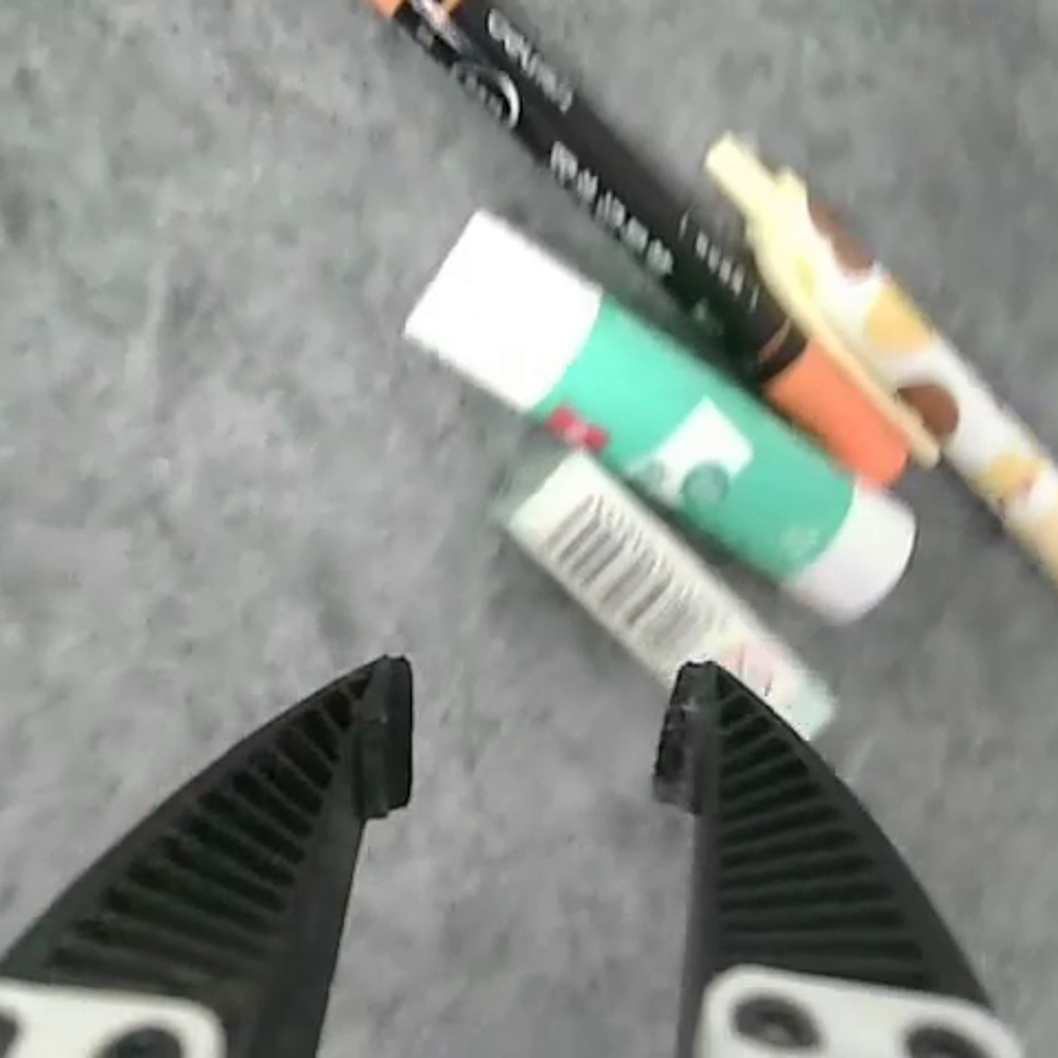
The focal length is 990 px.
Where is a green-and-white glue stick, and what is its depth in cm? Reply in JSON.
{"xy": [505, 314], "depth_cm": 13.8}
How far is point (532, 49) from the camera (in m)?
0.14
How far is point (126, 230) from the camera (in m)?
0.15
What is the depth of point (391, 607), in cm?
16.1
